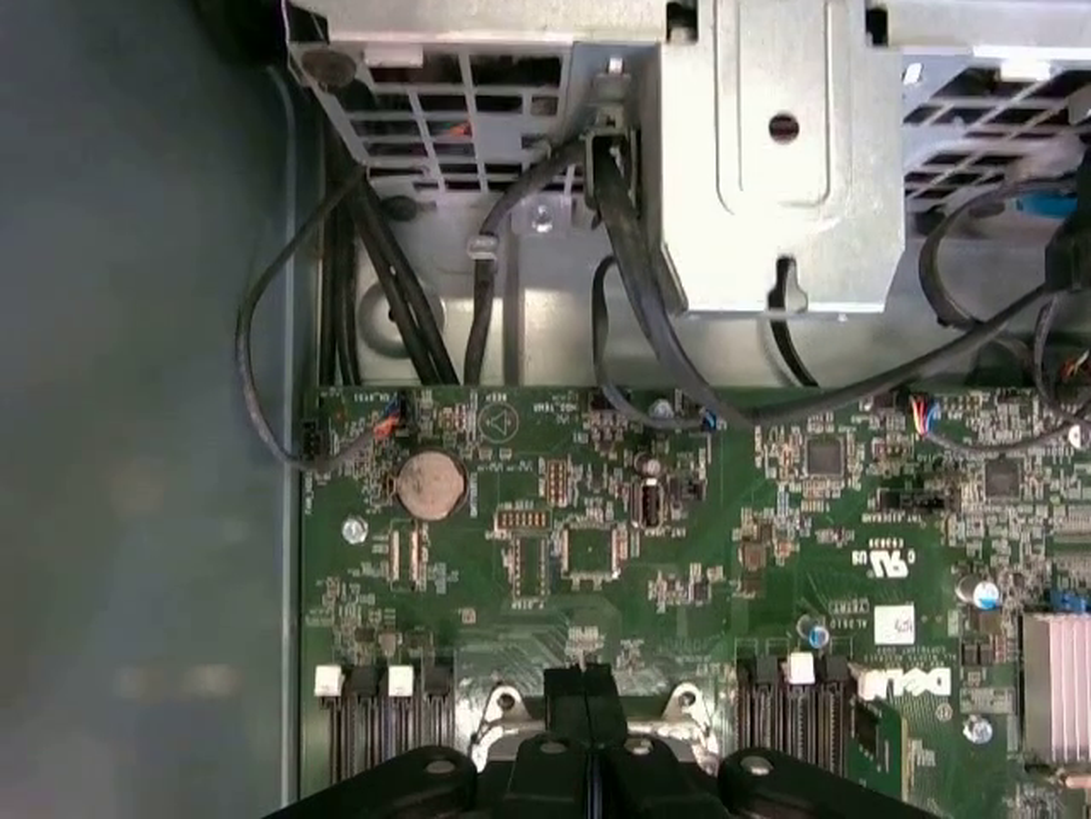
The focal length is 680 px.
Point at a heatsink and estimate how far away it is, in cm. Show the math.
Pixel: (1054, 638)
Opposite edges: (1056, 615), (1056, 763)
Size in the image = 763 - 615 = 148 px
True size ≈ 4.5 cm
Distance = focal length · true size / size in the image = 680 · 4.5 / 148 = 20.7 cm
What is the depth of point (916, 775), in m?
0.210
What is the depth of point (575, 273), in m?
0.225
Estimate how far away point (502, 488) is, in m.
0.209
